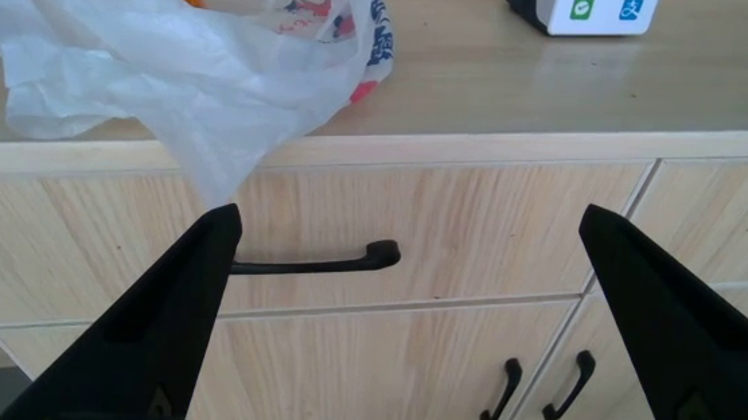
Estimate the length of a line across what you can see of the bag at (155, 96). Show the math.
True size ≈ 15.2 cm
Edges: (8, 96), (362, 96)
Size in pixels = 362 − 8 = 354 px
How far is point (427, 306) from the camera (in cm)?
32.4
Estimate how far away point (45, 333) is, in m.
0.31
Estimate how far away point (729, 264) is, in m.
0.34
